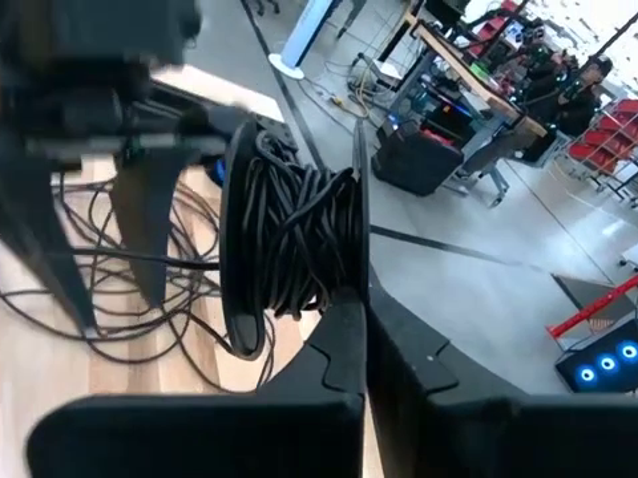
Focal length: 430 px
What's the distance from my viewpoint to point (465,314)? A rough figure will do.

2.2 meters.

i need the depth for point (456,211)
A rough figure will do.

3.2 meters.

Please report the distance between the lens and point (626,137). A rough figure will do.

5.1 meters.

